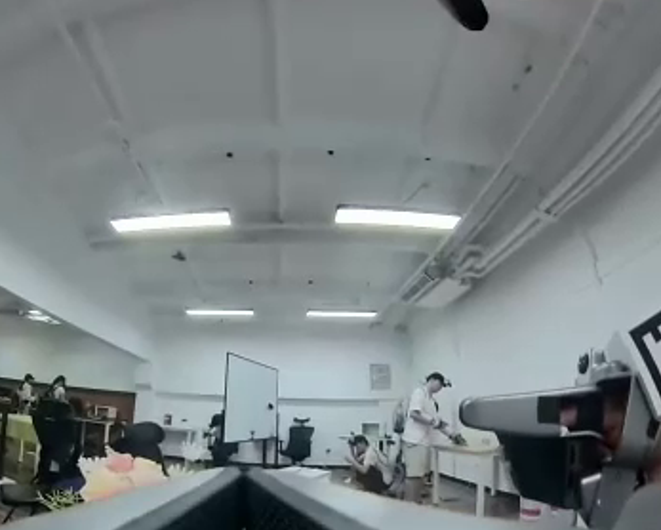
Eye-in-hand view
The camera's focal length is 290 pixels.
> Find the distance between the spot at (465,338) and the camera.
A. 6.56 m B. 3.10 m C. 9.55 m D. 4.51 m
D.
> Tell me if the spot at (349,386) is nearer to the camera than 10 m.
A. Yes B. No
A.
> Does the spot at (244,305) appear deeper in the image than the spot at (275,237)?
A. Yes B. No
A.
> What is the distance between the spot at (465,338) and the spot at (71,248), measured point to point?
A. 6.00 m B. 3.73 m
A.
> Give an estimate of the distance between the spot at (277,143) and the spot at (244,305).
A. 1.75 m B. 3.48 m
B.
